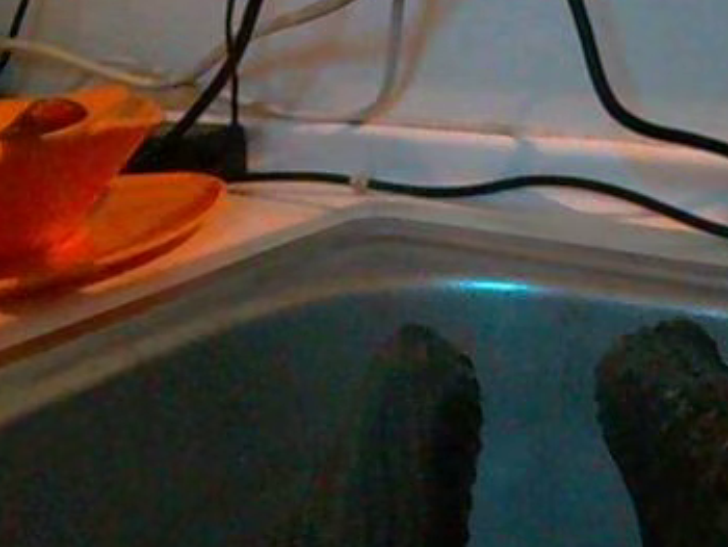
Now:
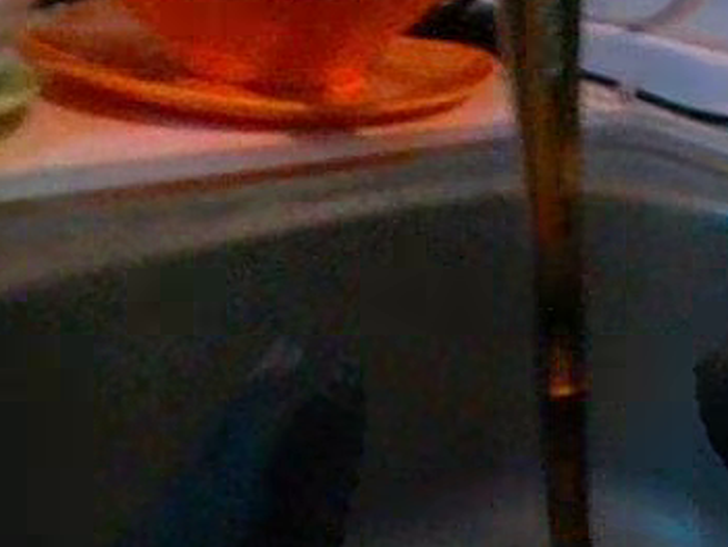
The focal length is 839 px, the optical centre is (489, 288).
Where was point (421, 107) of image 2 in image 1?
[151, 248]
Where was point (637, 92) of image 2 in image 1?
[369, 183]
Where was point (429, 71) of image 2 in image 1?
[155, 209]
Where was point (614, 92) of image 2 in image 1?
[348, 187]
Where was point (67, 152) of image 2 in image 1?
out of view
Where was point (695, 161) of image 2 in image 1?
[428, 240]
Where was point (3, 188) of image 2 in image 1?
out of view
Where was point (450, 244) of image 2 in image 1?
[199, 383]
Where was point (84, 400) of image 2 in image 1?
out of view
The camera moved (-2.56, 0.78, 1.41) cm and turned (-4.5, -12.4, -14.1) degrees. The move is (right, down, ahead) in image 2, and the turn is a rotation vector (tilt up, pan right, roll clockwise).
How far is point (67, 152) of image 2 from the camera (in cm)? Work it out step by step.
In image 1: out of view, so can't triangulate
Depth ≈ 27.8 cm
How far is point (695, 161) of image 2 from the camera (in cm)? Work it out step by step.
In image 1: (428, 240)
Lens distortion: small
With the camera's turn undone = (428, 240) rotated by (4.5, 12.4, 14.1) degrees = (631, 182)
Disparity in x = 631 - 695 = -64 px
Pixels from centre = 631 - 489 = 142 px
Depth = (focal length · move right - pixels from centre · move ahead) / disparity = (839 · (-2.56) - 142 · 1.41) / (-64) = (-2147.84 - 200.22) / (-64) = -2348.06 / (-64) = 36.7 cm
